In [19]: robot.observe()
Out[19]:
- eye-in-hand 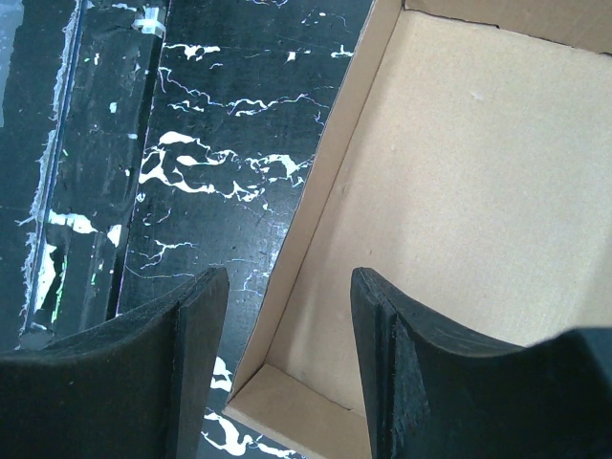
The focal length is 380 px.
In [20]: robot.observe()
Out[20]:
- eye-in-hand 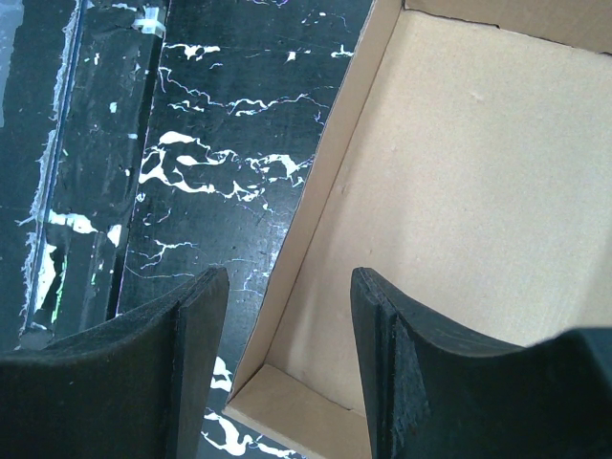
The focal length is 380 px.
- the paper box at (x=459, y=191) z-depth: 22.5 cm
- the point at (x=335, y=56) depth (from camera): 24.6 cm
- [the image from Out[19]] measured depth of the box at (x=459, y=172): 22.6 cm
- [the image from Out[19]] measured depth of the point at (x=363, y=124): 23.8 cm
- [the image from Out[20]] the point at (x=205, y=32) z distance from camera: 26.4 cm
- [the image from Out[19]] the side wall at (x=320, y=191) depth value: 21.5 cm
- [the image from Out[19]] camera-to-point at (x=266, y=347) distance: 23.0 cm
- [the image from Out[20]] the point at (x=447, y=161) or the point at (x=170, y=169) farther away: the point at (x=170, y=169)
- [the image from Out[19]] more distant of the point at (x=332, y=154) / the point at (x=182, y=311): the point at (x=332, y=154)
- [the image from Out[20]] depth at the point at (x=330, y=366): 23.3 cm
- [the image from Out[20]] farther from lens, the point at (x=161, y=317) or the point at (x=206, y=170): the point at (x=206, y=170)
